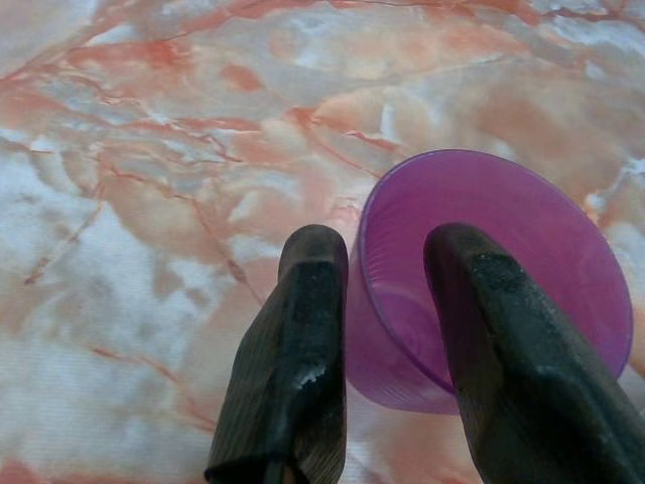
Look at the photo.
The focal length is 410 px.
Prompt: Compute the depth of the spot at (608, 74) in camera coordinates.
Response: 33.3 centimetres.

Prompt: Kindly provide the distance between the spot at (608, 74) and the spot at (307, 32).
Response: 25.5 centimetres.

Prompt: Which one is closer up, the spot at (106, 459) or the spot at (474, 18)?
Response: The spot at (106, 459).

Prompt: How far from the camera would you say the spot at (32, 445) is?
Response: 13.8 centimetres.

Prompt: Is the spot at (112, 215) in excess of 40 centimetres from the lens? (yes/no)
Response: No.

